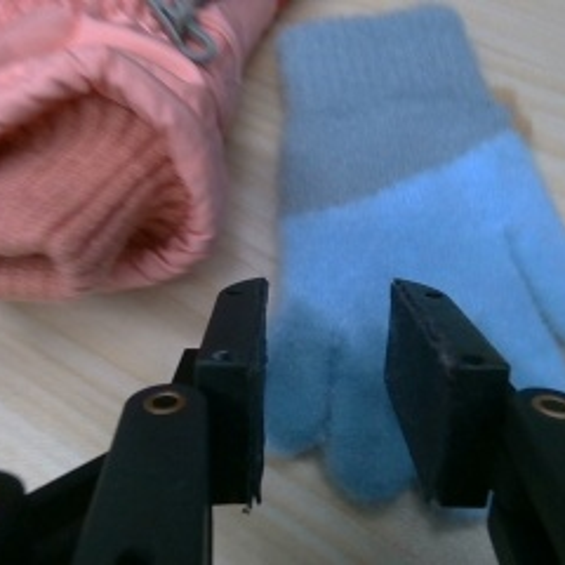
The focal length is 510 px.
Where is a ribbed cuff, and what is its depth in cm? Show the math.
Pixel: (363, 62)
Edges: (282, 63), (474, 54)
Span in the image = sqrt((474 - 282)**2 + (63 - 54)**2) = 192 px
Real span ~ 6.1 cm
Depth = focal length * real span / span in the image = 510 * 6.1 / 192 = 16.2 cm
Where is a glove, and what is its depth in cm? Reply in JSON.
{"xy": [417, 205], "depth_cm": 13.9}
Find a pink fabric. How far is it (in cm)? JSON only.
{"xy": [8, 64], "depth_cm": 10.2}
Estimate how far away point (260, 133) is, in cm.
15.3
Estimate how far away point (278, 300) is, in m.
0.129
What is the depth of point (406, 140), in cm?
15.0
